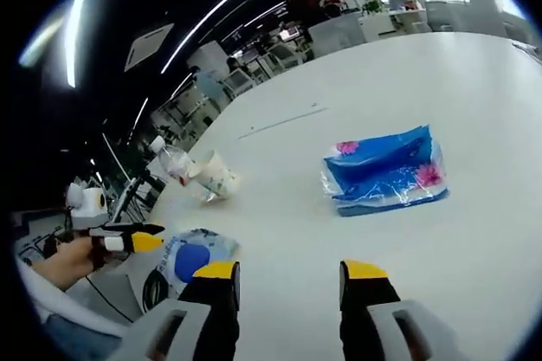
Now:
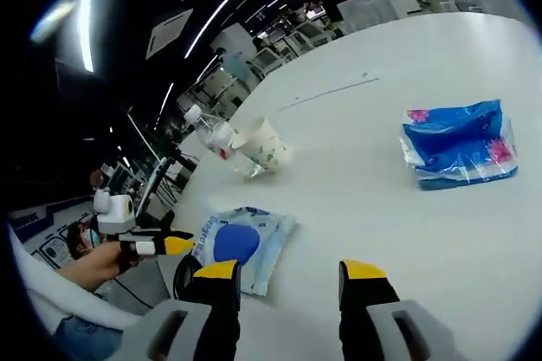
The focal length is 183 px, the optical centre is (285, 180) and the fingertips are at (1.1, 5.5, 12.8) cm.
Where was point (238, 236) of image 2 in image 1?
[194, 254]
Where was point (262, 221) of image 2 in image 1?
[212, 241]
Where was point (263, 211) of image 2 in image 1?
[213, 233]
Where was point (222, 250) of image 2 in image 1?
[181, 267]
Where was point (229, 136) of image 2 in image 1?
[187, 166]
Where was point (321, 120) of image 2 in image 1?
[268, 152]
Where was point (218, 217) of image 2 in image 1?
[179, 237]
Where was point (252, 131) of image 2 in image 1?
[205, 162]
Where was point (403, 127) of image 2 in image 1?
[325, 161]
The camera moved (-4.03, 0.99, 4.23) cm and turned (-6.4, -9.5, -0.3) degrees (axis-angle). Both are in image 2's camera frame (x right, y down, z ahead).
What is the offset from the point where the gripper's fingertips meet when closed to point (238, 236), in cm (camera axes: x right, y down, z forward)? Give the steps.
In image 1: (194, 254)
Lens distortion: too large to triangulate
Depth ≈ 25.2 cm
Right of the camera ≈ -6.8 cm
Down from the camera ≈ 8.2 cm
Offset = (right, down, depth) - fingertips = (-6.8, 8.2, 25.2) - (1.1, 5.5, 12.8) = (-7.9, 2.7, 12.4) cm
Would the fingertips close on that exact spot? no
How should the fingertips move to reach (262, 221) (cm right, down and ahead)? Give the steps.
In image 1: (212, 241)
Lens distortion: too large to triangulate
Depth ≈ 24.7 cm
Right of the camera = (x - centre x) * depth / focal length = (262 - 285) * 24.7 / 183 = -3.1 cm
Down from the camera = (y - centre y) * depth / focal length = (221 - 180) * 24.7 / 183 = 5.5 cm
Offset = (right, down, depth) - fingertips = (-3.1, 5.5, 24.7) - (1.1, 5.5, 12.8) = (-4.2, 0.0, 11.9) cm
Would the fingertips close on that exact spot? no
